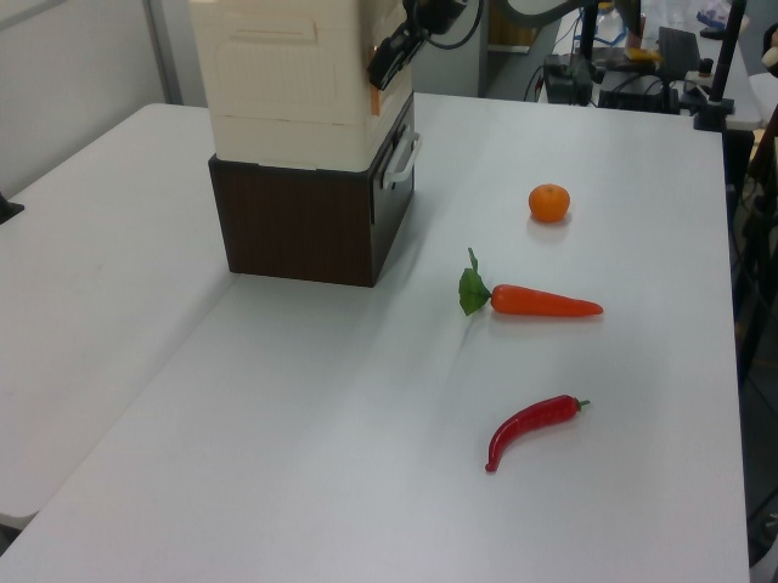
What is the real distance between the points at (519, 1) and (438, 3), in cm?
15.8
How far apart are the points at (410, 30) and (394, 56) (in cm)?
4.0
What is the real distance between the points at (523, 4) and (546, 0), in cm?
2.5
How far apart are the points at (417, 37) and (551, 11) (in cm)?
23.0
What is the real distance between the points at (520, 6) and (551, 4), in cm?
3.3
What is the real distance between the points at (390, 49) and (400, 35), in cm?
2.4
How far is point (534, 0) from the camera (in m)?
0.822
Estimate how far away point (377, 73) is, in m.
1.054
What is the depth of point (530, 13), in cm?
83.5
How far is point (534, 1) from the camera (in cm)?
82.3
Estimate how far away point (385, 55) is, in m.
1.001
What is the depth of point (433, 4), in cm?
95.6
